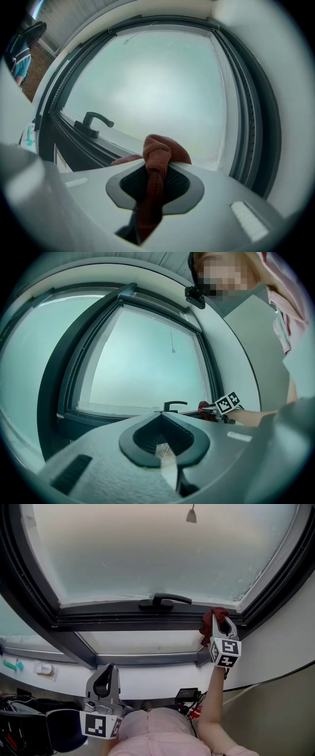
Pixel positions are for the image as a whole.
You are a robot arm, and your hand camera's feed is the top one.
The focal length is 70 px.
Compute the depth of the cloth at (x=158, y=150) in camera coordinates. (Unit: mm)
89 mm
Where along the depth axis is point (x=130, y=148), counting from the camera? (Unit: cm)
17.2 cm
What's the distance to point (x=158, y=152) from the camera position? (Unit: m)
0.088 m
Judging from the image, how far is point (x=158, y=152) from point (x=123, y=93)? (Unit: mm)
207 mm
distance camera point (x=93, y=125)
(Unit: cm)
19.1 cm
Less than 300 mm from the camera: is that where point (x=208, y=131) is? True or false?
true
